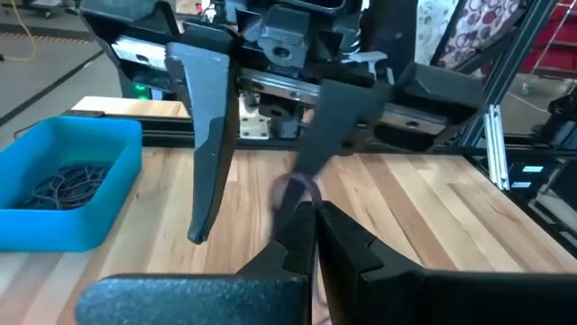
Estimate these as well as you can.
### How far into the scene is pixel <301, 71>, counting from the camera, in centimeters?
approximately 13.9 cm

### Checking: how far is the teal basket @ <62, 181> from my camera right now, in centimeters?
approximately 36.9 cm

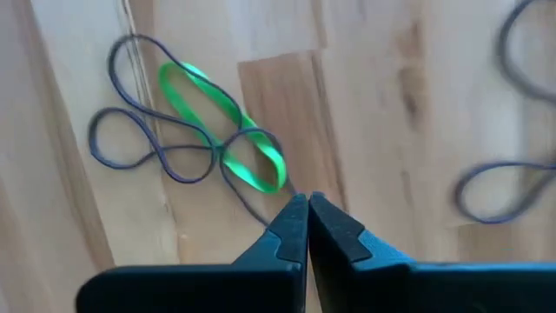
### How far into the scene is pixel <381, 72>, counting from the camera, in centimeters?
approximately 13.3 cm

### Checking: how far is pixel <186, 197> from my camera right now, in centimeters?
approximately 14.6 cm

